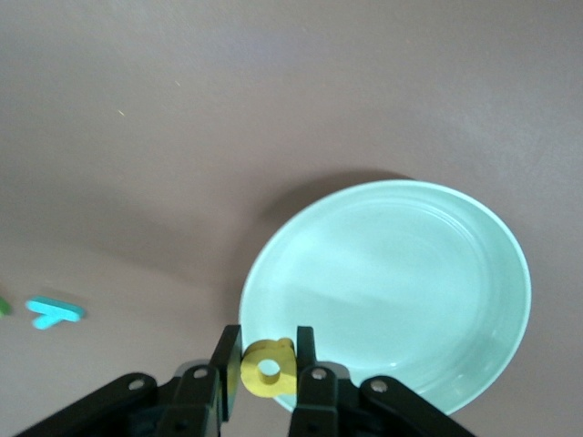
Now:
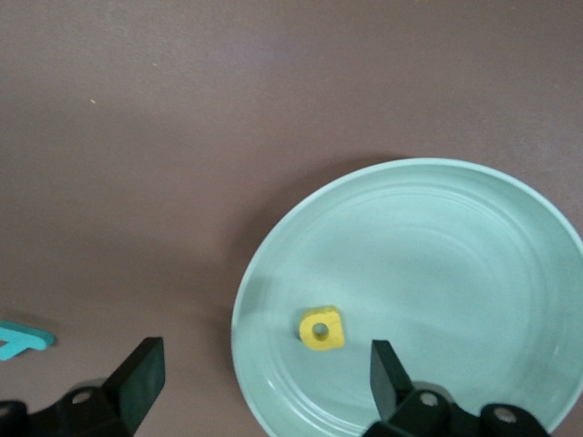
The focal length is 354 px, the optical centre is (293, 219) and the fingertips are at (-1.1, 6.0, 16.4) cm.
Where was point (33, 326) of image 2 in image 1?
[66, 301]
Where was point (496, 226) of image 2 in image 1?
[458, 232]
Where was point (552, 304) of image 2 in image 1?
[496, 294]
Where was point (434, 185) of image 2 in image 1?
[413, 198]
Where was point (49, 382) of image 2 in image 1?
[80, 347]
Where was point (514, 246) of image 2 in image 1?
[471, 248]
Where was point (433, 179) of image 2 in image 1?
[411, 194]
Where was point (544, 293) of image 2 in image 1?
[490, 286]
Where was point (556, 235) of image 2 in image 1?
[503, 242]
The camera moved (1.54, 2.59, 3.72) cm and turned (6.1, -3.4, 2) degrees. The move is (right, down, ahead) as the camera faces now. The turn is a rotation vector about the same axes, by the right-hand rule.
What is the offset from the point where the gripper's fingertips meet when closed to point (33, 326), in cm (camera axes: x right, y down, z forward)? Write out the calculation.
In image 1: (66, 301)
Lens distortion: small
With the camera's turn undone = (66, 301) rotated by (-6.1, 3.4, -2) degrees = (92, 346)
Parallax in x = 92 - 33 = 59 px
Pixels from centre = 92 - 293 = -201 px
Depth = (focal length * move right - pixels from centre * move ahead) / parallax = (354 * 1.54 - (-201) * 3.72) / 59 = (545.16 - (-747.72)) / 59 = 1292.88 / 59 = 21.9 cm
Right of the camera ~ -16.3 cm
Down from the camera ~ 6.7 cm
From the fingertips = (right, down, depth) - fingertips = (-16.3, 6.7, 21.9) - (-1.1, 6.0, 16.4) = (-15.2, 0.7, 5.5) cm
Between the fingers? no
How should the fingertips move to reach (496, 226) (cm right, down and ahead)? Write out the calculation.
In image 1: (458, 232)
Lens distortion: small
With the camera's turn undone = (458, 232) rotated by (-6.1, 3.4, -2) degrees = (487, 265)
Parallax in y = 265 - 226 = 39 px
Pixels from centre = 265 - 219 = 46 px
Depth = (focal length * move down - pixels from centre * move ahead) / parallax = (354 * 2.59 - 46 * 3.72) / 39 = (916.86 - 171.12) / 39 = 745.74 / 39 = 19.1 cm
Right of the camera = (x - centre x) * depth / focal length = (496 - 293) * 19.1 / 354 = 11.0 cm
Down from the camera = (y - centre y) * depth / focal length = (226 - 219) * 19.1 / 354 = 0.4 cm
From the fingertips = (right, down, depth) - fingertips = (11.0, 0.4, 19.1) - (-1.1, 6.0, 16.4) = (12.1, -5.6, 2.7) cm
Between the fingers? no
